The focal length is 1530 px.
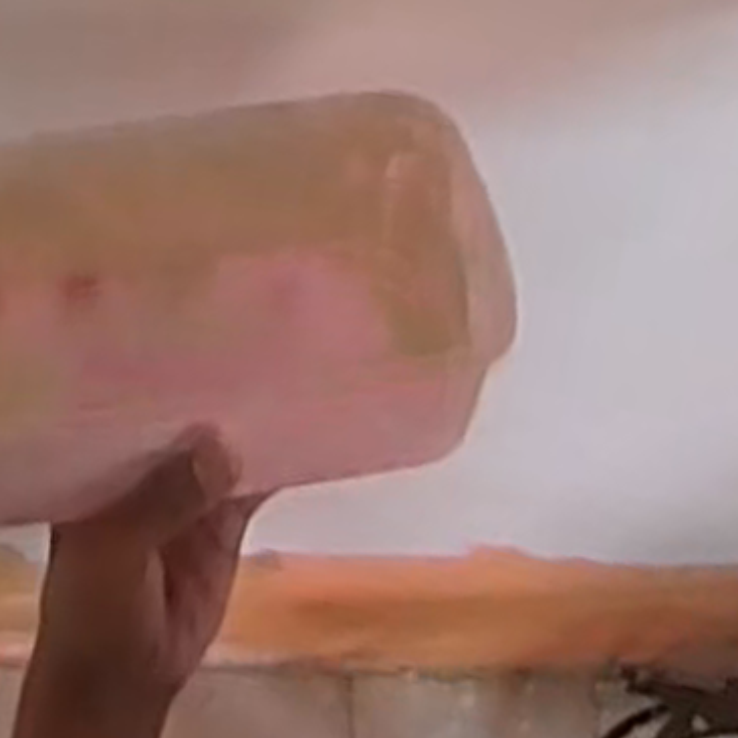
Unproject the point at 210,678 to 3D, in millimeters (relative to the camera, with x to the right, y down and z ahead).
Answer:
(-190, 370, 1837)

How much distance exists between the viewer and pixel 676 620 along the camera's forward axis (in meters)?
1.841

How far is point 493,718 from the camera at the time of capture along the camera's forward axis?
1.947 meters

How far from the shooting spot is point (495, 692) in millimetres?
1949

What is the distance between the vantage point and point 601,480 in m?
1.207

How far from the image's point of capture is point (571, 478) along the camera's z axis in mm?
1216

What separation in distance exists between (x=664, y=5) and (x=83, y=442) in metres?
0.243

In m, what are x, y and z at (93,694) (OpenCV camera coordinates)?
(-0.091, 0.108, 0.504)

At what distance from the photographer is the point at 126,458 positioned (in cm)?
46.3

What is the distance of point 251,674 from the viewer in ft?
6.066

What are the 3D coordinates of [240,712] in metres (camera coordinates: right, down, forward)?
(-0.155, 0.412, 1.849)

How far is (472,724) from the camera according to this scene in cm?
194.0

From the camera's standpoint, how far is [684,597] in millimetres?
1834

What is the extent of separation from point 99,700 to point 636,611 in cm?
138.9

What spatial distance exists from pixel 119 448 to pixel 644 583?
1.413 metres

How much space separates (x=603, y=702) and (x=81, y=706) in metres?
1.498

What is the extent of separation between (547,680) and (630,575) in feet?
0.753
